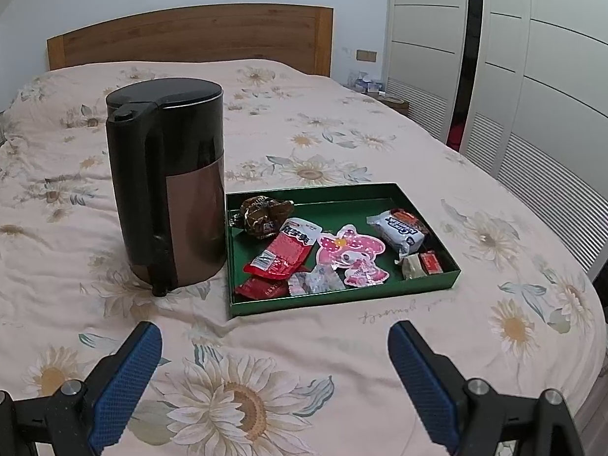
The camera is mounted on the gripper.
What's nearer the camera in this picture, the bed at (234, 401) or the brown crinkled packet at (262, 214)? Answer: the bed
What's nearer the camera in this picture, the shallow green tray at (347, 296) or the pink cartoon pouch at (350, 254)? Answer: the shallow green tray
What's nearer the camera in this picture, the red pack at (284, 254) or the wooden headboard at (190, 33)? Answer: the red pack
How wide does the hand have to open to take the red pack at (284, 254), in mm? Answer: 49mm
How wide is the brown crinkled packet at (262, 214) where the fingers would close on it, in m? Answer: 0.062m
